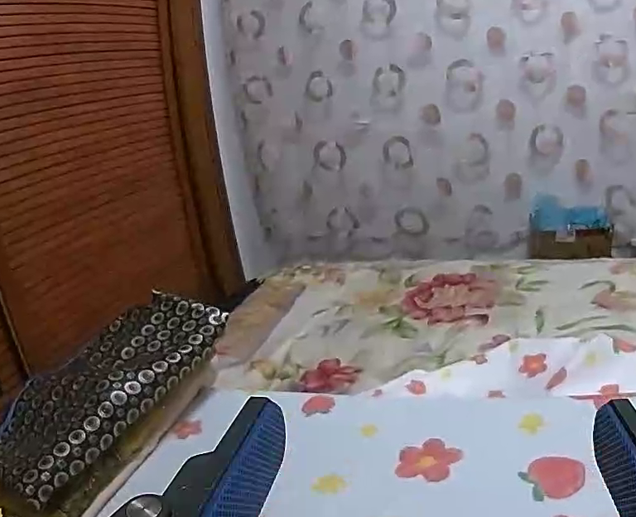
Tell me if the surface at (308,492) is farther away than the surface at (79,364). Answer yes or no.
no
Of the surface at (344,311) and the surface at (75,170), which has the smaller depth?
the surface at (75,170)
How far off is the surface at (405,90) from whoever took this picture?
around 2.030 m
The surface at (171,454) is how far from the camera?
around 0.445 m
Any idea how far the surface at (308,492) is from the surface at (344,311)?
around 0.957 m
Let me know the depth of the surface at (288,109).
around 2.238 m
